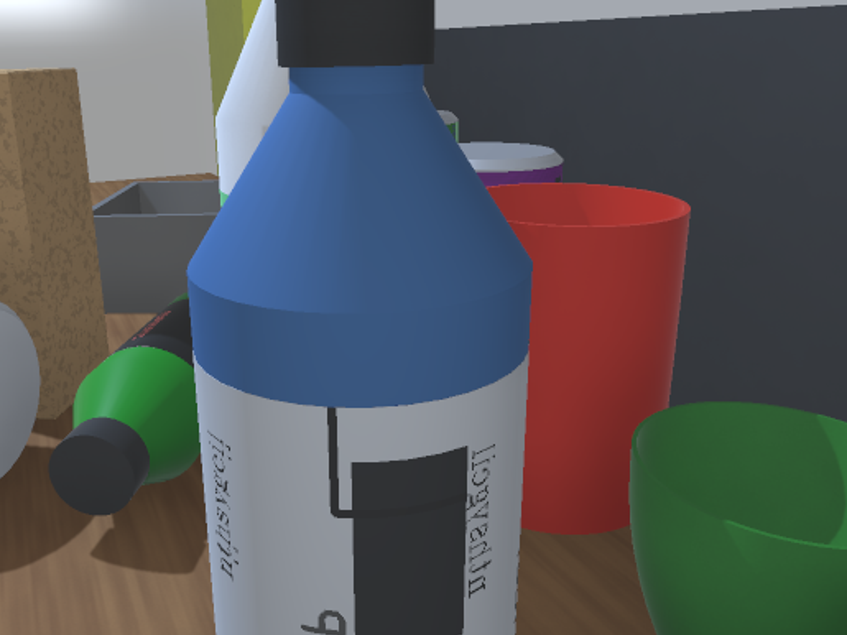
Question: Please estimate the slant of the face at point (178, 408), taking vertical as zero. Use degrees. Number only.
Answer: 24

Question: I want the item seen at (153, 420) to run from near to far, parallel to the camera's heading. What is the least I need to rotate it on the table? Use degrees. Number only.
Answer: 3

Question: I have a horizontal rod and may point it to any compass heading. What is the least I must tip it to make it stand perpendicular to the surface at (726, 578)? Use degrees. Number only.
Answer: 4

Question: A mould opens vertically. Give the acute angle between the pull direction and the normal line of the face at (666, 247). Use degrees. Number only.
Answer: 90

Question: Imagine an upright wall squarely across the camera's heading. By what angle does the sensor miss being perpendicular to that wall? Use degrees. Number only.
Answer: 71

